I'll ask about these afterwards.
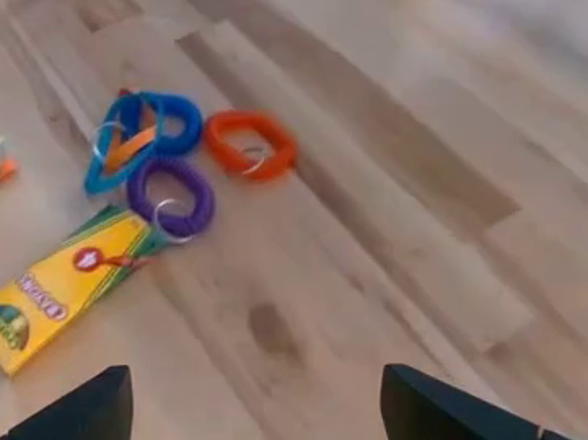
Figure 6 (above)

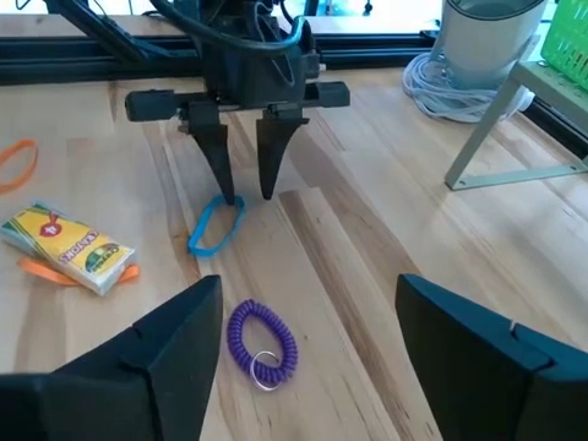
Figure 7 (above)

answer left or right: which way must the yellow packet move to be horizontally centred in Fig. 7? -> right
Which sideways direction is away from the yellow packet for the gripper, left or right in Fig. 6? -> right
